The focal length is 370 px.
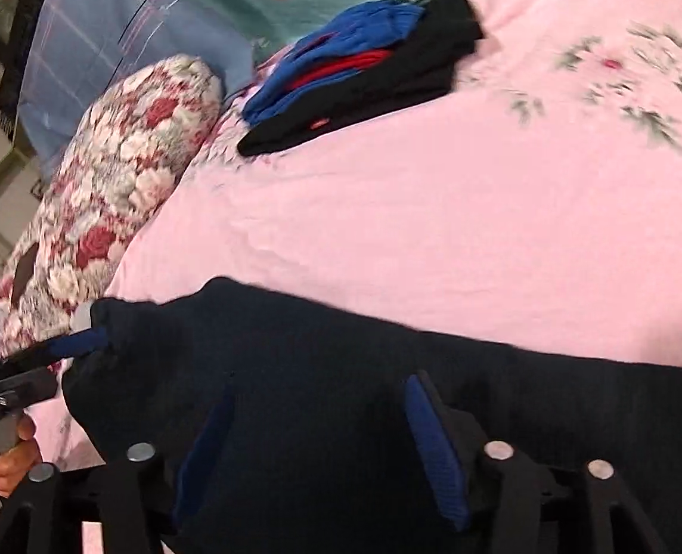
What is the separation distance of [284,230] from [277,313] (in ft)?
0.367

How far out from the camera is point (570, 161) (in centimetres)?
19.2

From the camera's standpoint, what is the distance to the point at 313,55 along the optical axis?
0.352m

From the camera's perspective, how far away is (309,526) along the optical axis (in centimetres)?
12.9

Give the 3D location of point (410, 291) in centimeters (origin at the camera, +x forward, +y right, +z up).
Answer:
(20.4, 3.9, -0.8)

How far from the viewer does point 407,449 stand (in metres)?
0.135

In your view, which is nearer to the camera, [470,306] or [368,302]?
[470,306]

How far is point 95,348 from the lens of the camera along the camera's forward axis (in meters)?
0.236

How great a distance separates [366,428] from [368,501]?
0.108 feet

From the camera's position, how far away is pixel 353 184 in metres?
0.298

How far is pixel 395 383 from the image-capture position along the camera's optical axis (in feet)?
0.515

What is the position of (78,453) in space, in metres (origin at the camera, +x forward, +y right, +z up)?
(0.255, -0.252, -0.171)

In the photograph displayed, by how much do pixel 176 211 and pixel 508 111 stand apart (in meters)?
0.465

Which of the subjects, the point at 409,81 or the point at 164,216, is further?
the point at 164,216

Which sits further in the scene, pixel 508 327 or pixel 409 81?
pixel 409 81

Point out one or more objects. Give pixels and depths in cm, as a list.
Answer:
- floral pillow (119, 184): 52.6 cm
- pants (337, 464): 14.4 cm

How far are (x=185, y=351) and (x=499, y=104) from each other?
31.4cm

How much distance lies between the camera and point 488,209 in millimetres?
208
